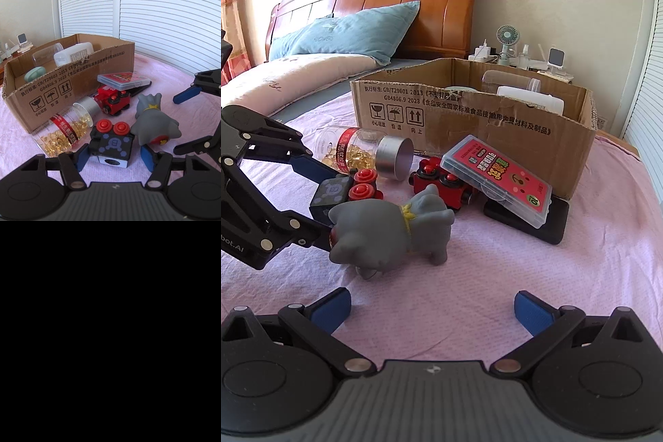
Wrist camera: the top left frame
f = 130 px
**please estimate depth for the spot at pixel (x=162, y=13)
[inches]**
roughly 15.8in

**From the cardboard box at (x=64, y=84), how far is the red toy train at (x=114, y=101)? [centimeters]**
roughly 7.7cm

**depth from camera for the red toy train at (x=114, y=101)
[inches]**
roughly 7.4in

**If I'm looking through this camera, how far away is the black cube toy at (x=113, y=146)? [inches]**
roughly 5.3in

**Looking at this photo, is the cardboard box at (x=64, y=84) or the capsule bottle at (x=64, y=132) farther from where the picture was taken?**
the cardboard box

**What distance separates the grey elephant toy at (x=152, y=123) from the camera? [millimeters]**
roughly 140mm

